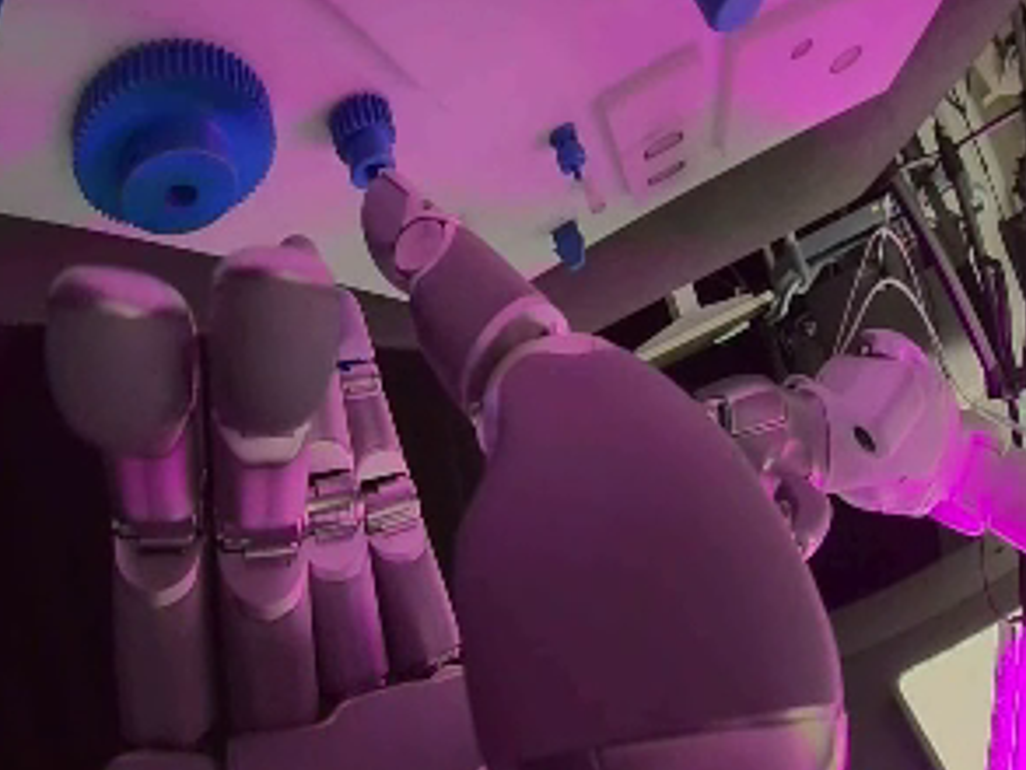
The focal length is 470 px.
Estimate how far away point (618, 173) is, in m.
0.253
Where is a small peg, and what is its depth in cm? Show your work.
Position in the image: (365, 134)
Edges: (336, 152), (392, 124)
Size in pixels = sqrt((392 - 336)^2 + (152 - 124)^2) = 63 px
True size: about 2.0 cm
Depth = focal length * true size / size in pixels = 470 * 2.0 / 63 = 14.9 cm
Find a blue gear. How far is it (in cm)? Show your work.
Position in the image: (173, 134)
Edges: (173, 40), (173, 232)
Size in pixels = 232 - 40 = 192 px
True size: about 4.4 cm
Depth = focal length * true size / size in pixels = 470 * 4.4 / 192 = 10.8 cm
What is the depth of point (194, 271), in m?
0.190
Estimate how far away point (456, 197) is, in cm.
22.4
